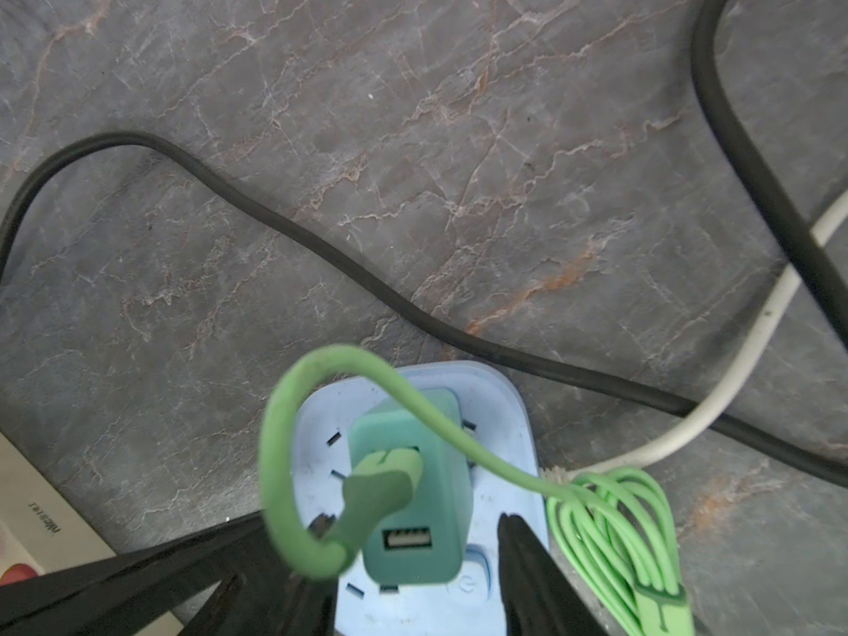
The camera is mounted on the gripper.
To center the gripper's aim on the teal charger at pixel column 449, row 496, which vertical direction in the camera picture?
up
